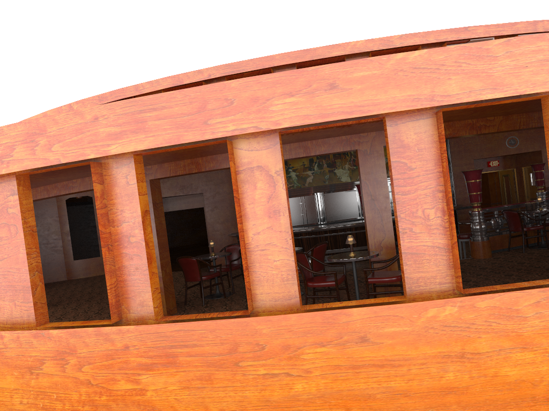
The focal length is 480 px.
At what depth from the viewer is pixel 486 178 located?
1858 centimetres

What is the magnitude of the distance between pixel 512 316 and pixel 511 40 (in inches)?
81.6

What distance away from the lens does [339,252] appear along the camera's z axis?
13.0 meters

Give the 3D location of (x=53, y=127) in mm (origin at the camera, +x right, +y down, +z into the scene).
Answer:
(-1939, -742, 4168)

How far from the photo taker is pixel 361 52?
6.32 m

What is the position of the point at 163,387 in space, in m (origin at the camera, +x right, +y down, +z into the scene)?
(-0.94, 1.48, 4.01)

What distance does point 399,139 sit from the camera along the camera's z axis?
382 centimetres

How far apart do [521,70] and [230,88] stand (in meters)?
2.21

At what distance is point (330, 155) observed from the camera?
1580 centimetres

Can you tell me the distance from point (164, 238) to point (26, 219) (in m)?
2.82

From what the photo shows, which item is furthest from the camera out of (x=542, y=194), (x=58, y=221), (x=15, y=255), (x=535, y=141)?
(x=535, y=141)

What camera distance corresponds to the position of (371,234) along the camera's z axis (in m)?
6.30

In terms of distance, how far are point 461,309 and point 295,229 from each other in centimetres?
959

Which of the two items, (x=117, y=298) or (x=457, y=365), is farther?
(x=117, y=298)

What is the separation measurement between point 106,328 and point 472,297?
302 cm

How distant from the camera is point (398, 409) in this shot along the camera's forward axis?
3.68 m

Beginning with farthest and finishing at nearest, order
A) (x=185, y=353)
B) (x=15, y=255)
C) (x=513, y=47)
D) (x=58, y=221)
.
(x=58, y=221) → (x=15, y=255) → (x=185, y=353) → (x=513, y=47)

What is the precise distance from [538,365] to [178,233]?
2552 centimetres

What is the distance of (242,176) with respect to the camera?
4003 mm

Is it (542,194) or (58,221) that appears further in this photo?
(58,221)

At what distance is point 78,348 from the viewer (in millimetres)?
4228

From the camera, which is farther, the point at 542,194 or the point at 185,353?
the point at 542,194

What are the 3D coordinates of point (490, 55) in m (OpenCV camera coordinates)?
(1.62, -1.17, 3.55)
